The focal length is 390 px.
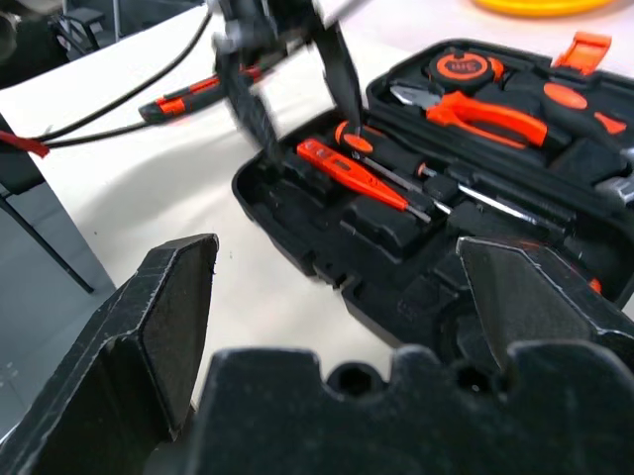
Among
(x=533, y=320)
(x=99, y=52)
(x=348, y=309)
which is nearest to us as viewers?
(x=533, y=320)

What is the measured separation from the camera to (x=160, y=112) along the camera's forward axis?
40.3 centimetres

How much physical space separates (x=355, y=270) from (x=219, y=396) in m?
0.200

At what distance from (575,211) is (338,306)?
0.149 m

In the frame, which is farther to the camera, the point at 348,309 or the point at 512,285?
the point at 348,309

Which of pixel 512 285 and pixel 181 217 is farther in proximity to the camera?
pixel 181 217

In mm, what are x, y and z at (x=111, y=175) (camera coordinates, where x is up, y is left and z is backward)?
(56, 187, -364)

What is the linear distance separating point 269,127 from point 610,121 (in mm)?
236

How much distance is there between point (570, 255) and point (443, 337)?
91 mm

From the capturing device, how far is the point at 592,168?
250 millimetres

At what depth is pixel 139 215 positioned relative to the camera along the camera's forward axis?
1.057 ft

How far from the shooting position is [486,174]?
0.263 meters

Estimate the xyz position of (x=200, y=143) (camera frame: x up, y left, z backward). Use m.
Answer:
(0.088, 0.108, -0.378)

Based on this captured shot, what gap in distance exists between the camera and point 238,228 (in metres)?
0.295

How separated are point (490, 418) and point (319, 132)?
30.4cm

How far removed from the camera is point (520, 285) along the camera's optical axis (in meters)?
0.074

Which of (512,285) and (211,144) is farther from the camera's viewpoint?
(211,144)

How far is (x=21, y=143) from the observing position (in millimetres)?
286

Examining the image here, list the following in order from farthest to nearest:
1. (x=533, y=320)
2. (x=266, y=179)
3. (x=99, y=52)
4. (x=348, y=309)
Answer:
(x=99, y=52), (x=266, y=179), (x=348, y=309), (x=533, y=320)

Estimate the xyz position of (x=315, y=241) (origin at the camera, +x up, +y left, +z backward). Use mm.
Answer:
(-4, -1, -262)

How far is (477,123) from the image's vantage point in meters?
0.305

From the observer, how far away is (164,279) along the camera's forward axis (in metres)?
0.067

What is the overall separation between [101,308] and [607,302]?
3.13 inches
